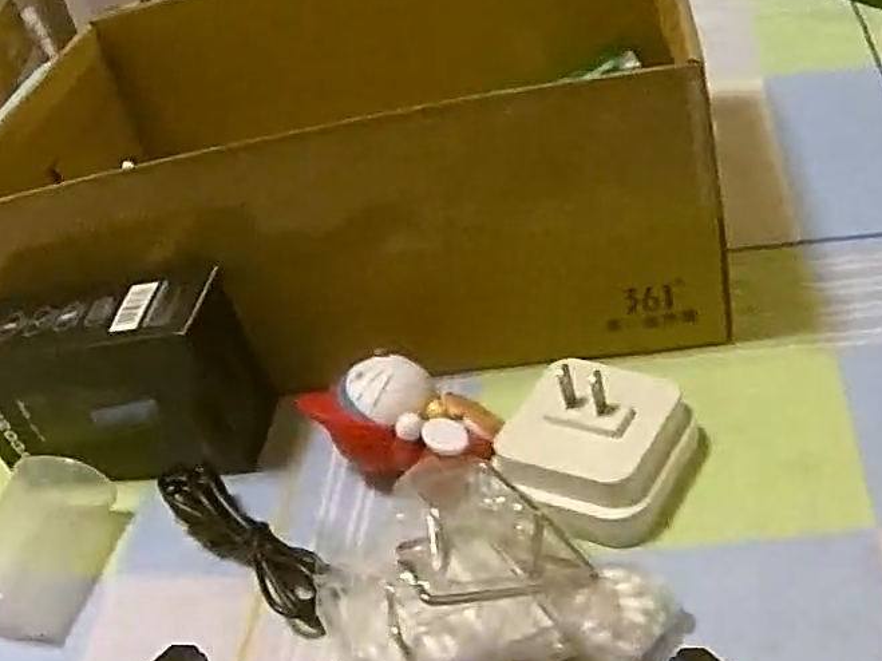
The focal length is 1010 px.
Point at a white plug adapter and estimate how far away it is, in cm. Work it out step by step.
Pixel: (606, 439)
Endpoints: (532, 390), (675, 498)
Size in the image = √((675 − 532)² + (498 − 390)²) = 179 px
Physical size ≈ 6.6 cm
Depth = focal length × physical size ÷ size in the image = 1010 × 6.6 ÷ 179 = 37.2 cm
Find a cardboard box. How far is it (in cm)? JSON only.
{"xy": [360, 131], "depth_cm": 34.6}
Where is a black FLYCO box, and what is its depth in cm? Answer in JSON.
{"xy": [138, 379], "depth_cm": 38.6}
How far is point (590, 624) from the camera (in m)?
0.293
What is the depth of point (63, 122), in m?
0.502
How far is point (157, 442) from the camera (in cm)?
41.0
